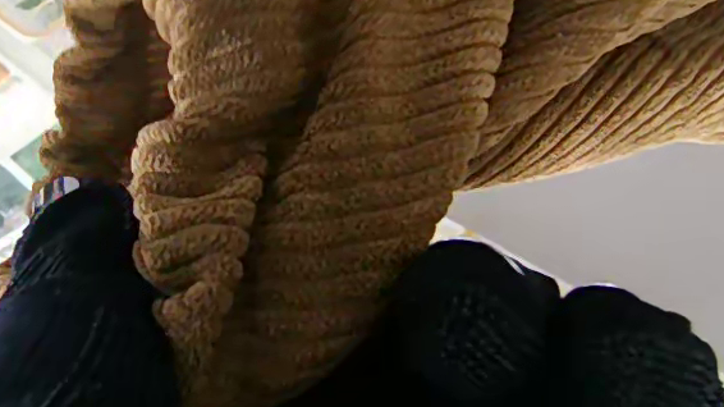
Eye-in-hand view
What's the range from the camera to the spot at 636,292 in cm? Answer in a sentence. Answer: The distance from the camera to the spot at 636,292 comes out to 49.4 cm.
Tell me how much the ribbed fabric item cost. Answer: I can't tell the price of the ribbed fabric item from a photo.
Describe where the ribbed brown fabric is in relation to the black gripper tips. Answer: The ribbed brown fabric hangs between the black gripper tips on the left and those on the right.
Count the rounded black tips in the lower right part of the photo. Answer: There are two rounded black tips in the lower right part.
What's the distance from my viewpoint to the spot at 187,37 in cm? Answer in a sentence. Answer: Along the camera's viewing axis, the spot at 187,37 is 10.7 cm out.
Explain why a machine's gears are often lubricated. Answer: Lubrication reduces friction and wear between the gear teeth and helps carry away heat.
